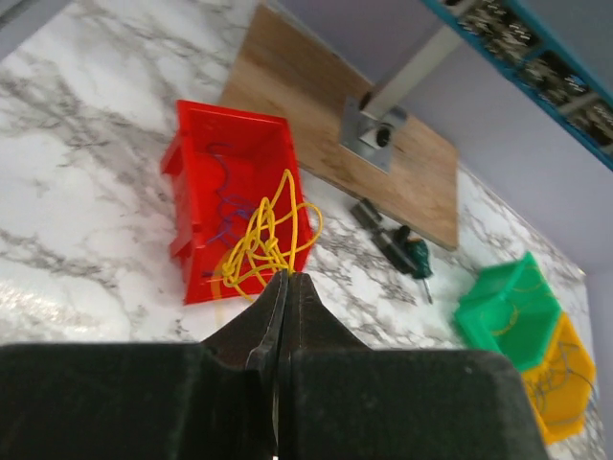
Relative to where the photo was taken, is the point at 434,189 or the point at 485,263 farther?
the point at 485,263

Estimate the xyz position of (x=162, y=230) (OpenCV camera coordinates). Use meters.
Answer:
(-0.146, -0.004, 0.372)

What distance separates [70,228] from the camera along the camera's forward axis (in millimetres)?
327

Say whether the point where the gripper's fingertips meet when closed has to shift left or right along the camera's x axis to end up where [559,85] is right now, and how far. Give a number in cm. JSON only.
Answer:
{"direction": "right", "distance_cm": 20.3}

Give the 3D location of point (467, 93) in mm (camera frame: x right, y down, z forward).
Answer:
(267, -237, 625)

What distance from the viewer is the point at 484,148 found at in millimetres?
708

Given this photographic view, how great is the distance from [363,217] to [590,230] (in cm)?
61.9

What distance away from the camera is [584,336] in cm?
82.2

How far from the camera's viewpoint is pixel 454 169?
0.69 meters

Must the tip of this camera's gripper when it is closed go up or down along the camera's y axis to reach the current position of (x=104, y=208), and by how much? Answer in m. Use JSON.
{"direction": "up", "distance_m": 0.043}

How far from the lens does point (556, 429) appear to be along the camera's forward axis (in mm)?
557

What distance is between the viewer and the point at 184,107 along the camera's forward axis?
0.34m

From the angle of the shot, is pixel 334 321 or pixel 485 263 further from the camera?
pixel 485 263

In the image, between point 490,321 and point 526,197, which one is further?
point 526,197

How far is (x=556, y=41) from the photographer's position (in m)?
0.26

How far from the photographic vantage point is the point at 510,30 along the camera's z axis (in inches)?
10.36

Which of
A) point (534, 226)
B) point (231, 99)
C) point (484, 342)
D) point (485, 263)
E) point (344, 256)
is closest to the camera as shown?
point (231, 99)

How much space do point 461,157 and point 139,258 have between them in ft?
2.06

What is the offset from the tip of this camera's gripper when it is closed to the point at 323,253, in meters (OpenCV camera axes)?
(0.024, 0.005, 0.329)

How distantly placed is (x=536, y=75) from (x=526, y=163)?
487 millimetres

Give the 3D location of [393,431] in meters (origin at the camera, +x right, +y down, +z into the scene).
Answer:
(0.007, 0.016, 0.030)

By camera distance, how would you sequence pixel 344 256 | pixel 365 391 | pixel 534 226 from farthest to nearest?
pixel 534 226
pixel 344 256
pixel 365 391

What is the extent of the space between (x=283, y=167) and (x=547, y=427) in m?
0.56

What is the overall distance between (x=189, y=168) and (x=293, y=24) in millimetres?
375

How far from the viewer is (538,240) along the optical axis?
0.83 metres

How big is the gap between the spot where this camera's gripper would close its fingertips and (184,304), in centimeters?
21.8

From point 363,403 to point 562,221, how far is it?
0.96 meters
